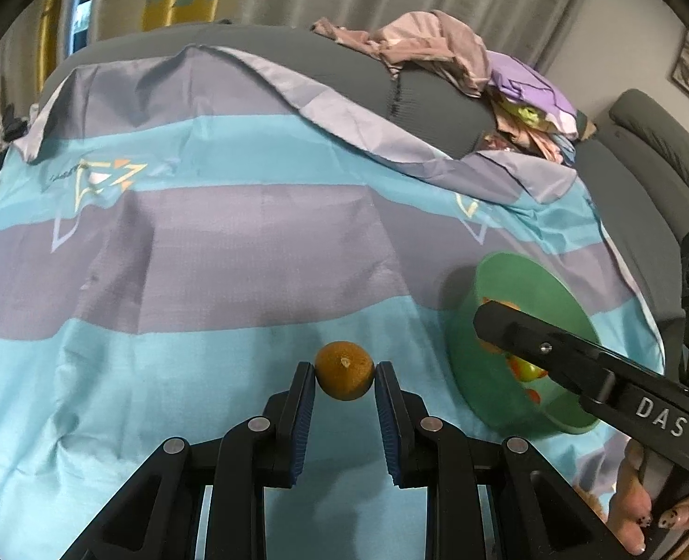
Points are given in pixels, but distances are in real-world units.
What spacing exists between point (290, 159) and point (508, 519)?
17.64 inches

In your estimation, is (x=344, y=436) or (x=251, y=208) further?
(x=251, y=208)

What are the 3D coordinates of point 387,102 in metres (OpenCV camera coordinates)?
(0.086, -0.365, 0.507)

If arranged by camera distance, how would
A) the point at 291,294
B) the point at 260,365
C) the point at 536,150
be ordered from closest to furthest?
the point at 260,365 < the point at 291,294 < the point at 536,150

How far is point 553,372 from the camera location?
8.2 centimetres

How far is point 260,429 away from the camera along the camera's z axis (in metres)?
0.073

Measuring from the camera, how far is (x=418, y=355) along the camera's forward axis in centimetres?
21.9

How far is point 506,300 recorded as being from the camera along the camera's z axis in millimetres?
309

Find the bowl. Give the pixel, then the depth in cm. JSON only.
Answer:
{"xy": [526, 275], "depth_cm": 29.2}

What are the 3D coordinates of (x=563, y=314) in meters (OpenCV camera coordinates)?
(0.271, 0.038, 0.281)

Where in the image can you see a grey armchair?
(652,135)

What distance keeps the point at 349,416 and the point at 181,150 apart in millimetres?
426

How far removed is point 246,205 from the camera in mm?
289

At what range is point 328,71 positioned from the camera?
43.3cm

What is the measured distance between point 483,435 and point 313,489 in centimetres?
15.0

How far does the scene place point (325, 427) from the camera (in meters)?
0.183

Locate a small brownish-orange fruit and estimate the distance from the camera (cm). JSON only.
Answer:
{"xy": [344, 371], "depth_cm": 11.3}

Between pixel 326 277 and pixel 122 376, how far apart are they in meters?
0.205

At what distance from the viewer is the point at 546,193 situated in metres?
0.539

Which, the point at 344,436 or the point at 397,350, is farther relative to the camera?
the point at 397,350
